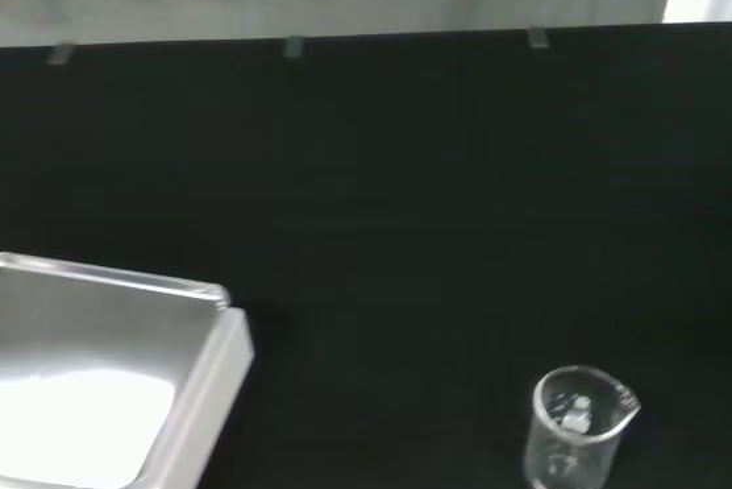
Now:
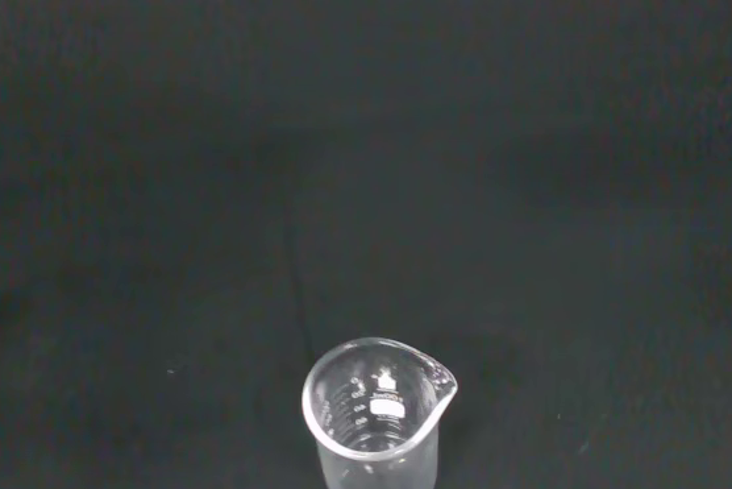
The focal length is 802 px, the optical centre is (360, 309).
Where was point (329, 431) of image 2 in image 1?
[538, 428]
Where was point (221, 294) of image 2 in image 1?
[446, 332]
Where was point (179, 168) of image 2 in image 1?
[416, 240]
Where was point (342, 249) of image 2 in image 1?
[537, 315]
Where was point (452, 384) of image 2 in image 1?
[636, 403]
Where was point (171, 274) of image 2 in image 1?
[410, 313]
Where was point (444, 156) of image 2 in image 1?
[617, 260]
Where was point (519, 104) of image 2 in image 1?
[678, 231]
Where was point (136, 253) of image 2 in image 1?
[385, 295]
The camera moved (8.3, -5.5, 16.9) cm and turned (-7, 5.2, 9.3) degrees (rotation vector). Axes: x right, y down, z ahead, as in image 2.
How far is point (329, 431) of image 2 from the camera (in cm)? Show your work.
Same point in image 1: (538, 428)
Lens distortion: small
With the camera's turn undone = (538, 428) rotated by (7, -5.2, -9.3) degrees = (471, 305)
Shift in x = 471 - 329 = 142 px
Pixels from centre = 471 - 360 = 111 px
Depth = (focal length * move right - pixels from centre * move ahead) / shift = (802 * 8.3 - 111 * 16.9) / 142 = (6656.6 - 1875.9) / 142 = 4780.7 / 142 = 33.7 cm
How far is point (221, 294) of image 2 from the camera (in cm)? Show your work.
Same point in image 1: (446, 332)
Lens distortion: small
With the camera's turn undone = (446, 332) rotated by (7, -5.2, -9.3) degrees = (368, 226)
Shift in x = 368 - 221 = 147 px
Pixels from centre = 368 - 360 = 8 px
Depth = (focal length * move right - pixels from centre * move ahead) / shift = (802 * 8.3 - 8 * 16.9) / 147 = (6656.6 - 135.2) / 147 = 6521.4 / 147 = 44.4 cm
